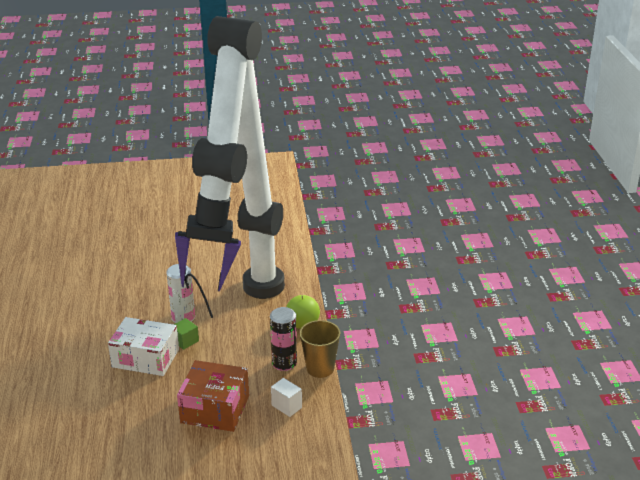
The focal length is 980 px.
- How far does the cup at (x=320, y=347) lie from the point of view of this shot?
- Estimated at 1.97 m.
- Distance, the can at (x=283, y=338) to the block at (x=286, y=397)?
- Close to 0.14 m.
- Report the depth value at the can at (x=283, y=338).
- That's 2.00 m.
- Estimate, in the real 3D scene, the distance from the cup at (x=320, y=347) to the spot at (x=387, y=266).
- Roughly 1.95 m.
